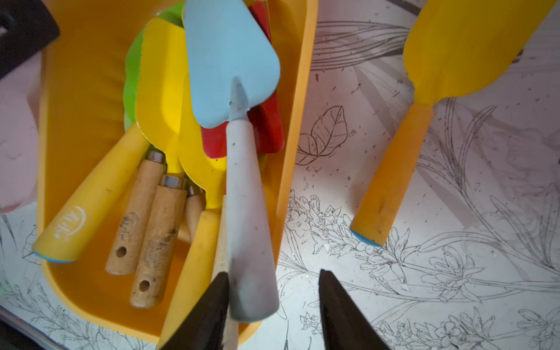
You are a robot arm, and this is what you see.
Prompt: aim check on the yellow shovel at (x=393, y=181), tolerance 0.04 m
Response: nope

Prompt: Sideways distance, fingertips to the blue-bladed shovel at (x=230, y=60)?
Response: left by 0.028 m

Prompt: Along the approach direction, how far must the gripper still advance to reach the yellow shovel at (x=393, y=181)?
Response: 0.062 m

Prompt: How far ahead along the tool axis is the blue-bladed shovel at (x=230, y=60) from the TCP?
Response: 0.073 m

